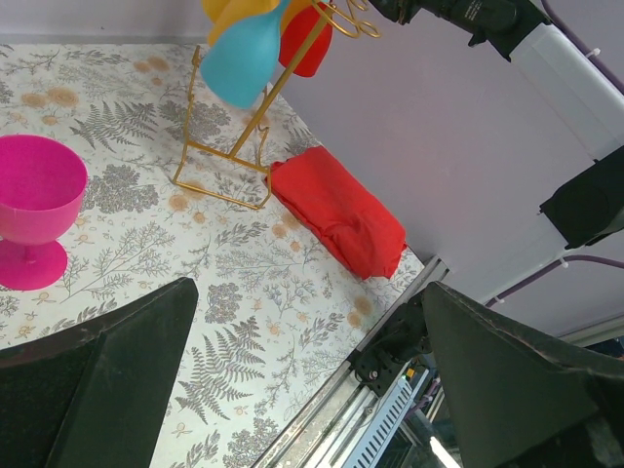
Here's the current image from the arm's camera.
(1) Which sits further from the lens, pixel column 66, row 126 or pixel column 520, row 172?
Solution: pixel column 520, row 172
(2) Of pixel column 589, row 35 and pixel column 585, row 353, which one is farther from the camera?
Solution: pixel column 589, row 35
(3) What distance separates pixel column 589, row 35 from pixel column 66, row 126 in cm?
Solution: 81.9 centimeters
